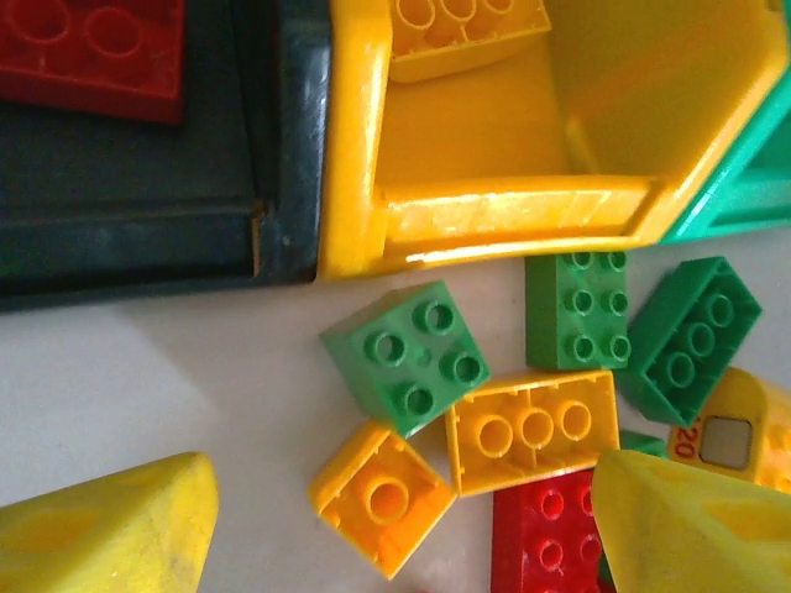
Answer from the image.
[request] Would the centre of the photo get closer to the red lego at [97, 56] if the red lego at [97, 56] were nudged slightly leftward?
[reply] no
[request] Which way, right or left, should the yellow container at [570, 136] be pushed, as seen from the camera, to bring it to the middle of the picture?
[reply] left
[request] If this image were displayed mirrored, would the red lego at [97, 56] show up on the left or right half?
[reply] right
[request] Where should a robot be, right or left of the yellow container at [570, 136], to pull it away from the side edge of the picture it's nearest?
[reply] left
